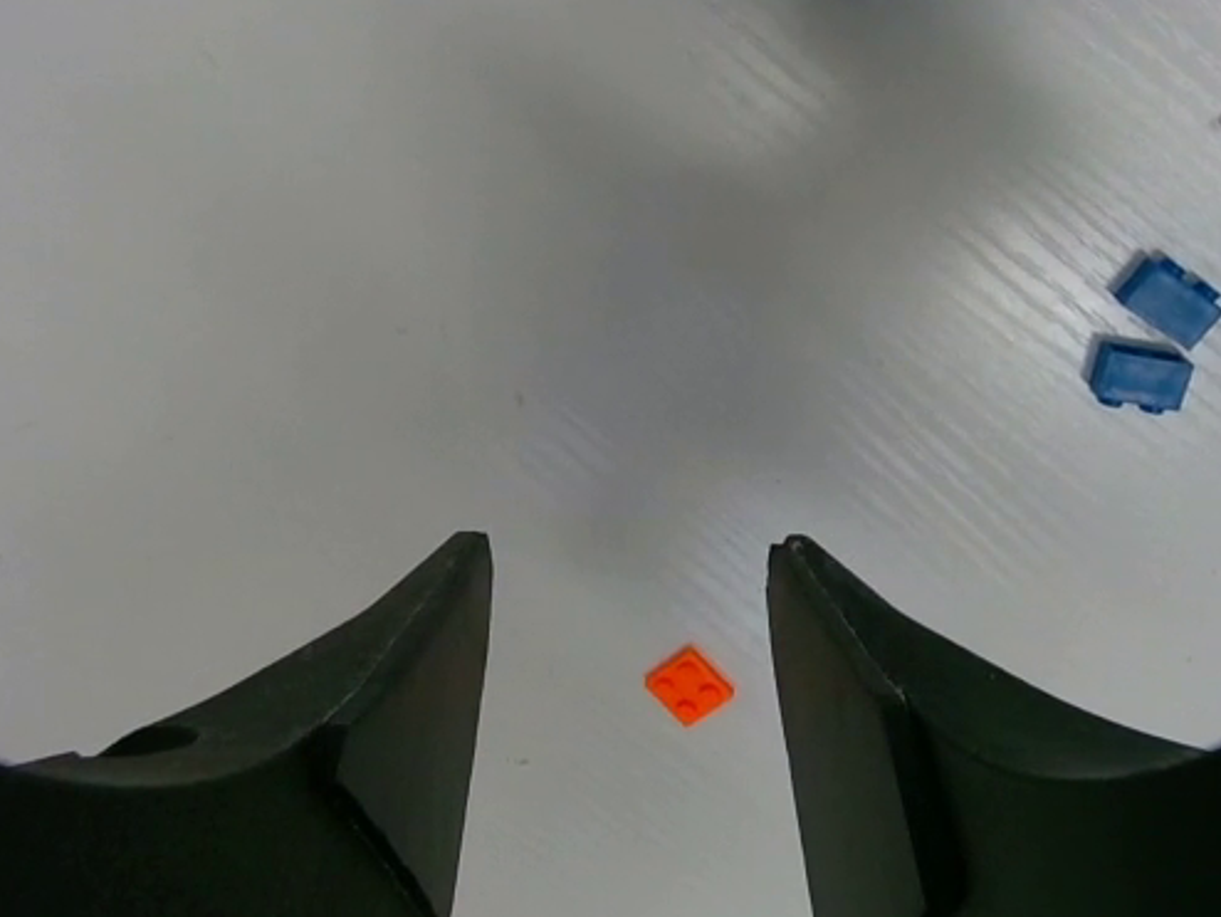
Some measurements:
<question>To slide the blue lego at (1180, 302) until it touches the small orange lego at (685, 683), which way, right or left, must the blue lego at (1180, 302) be pushed as seen in the image?</question>
<answer>left</answer>
<question>If you listed the objects in the order a Hebrew reader scans a line, which comes last, the small orange lego at (685, 683) or the blue lego at (1180, 302)?</question>
<answer>the small orange lego</answer>
